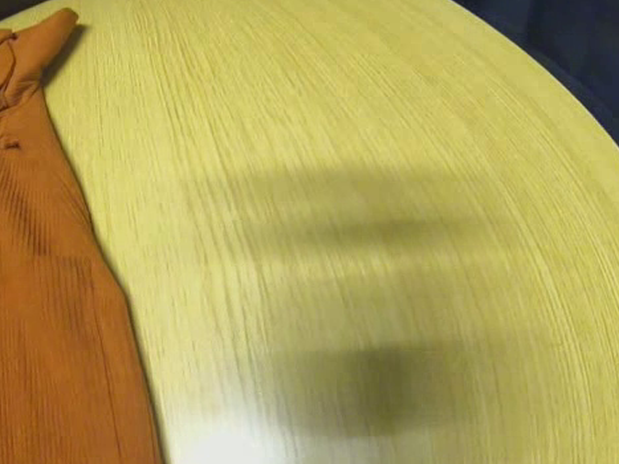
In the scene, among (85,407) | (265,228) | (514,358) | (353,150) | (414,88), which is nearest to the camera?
(85,407)

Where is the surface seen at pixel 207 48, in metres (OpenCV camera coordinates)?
(-0.064, -0.170, 0.310)

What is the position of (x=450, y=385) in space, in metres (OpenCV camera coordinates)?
(0.068, 0.070, 0.175)

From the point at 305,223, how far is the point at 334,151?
0.057m

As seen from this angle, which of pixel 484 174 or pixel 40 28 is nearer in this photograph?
pixel 484 174

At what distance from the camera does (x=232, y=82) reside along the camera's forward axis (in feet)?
0.924

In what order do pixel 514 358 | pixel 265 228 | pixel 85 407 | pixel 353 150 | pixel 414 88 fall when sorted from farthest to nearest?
pixel 414 88 → pixel 353 150 → pixel 265 228 → pixel 514 358 → pixel 85 407

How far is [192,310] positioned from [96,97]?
211 millimetres

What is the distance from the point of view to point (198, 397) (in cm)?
17.0

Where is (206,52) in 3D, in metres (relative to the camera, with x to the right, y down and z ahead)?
(-0.065, -0.164, 0.307)

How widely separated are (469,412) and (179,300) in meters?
0.150

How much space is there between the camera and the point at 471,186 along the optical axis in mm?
232

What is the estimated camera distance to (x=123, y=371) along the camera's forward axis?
6.57 inches

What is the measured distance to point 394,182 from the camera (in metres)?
0.232

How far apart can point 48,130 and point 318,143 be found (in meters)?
0.180

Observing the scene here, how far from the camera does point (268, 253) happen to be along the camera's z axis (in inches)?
8.19

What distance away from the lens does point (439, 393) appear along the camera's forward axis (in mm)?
173

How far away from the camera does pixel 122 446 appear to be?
5.84 inches

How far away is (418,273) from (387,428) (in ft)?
0.267

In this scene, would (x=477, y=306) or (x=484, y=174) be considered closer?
(x=477, y=306)

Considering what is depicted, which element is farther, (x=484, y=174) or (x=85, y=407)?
(x=484, y=174)

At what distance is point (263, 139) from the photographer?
0.250 m

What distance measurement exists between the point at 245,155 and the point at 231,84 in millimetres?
79
